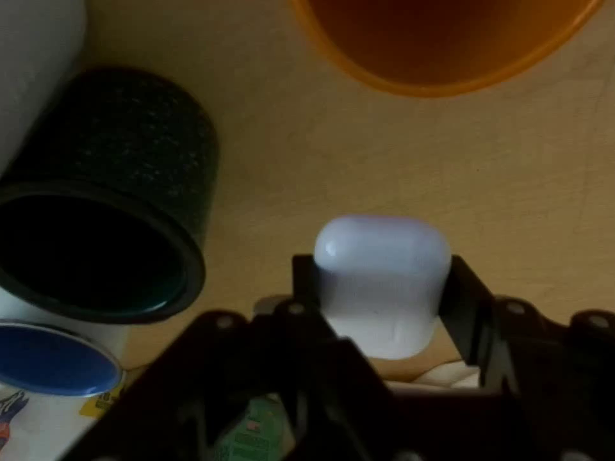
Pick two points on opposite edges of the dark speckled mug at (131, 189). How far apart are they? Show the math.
Real span ≈ 12.8 cm
Opposite edges: (48, 309), (194, 100)
Span in pixels = √((194 - 48)² + (309 - 100)²) = 255 px
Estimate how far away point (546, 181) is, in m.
0.282
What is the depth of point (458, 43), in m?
0.151
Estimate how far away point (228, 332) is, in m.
0.113
